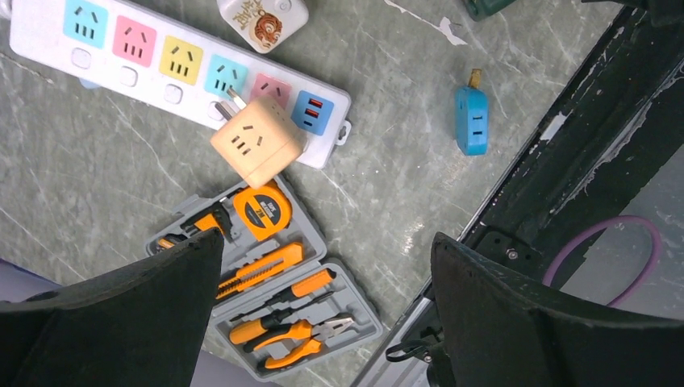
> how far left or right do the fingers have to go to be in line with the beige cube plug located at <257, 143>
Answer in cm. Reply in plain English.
Maybe 6.2 centimetres left.
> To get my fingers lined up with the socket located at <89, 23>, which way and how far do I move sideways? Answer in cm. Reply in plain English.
21.5 centimetres left.
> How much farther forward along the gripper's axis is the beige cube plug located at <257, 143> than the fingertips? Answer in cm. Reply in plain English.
Approx. 12.8 centimetres.
